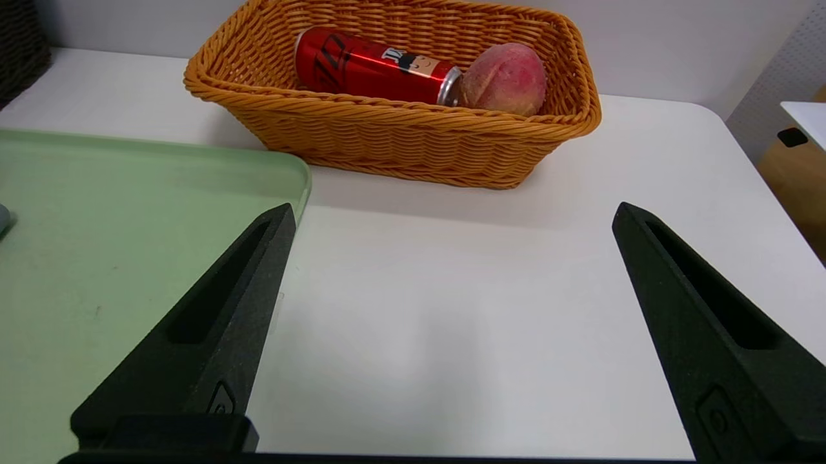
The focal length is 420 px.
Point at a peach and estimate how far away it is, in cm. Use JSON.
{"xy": [503, 86], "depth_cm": 33.6}
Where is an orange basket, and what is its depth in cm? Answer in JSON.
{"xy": [463, 147], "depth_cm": 31.2}
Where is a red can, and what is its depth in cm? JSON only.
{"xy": [345, 65], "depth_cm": 37.4}
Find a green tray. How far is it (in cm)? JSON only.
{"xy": [133, 208], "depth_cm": 32.7}
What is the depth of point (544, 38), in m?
0.398
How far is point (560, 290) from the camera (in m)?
0.300
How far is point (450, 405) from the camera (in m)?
0.239
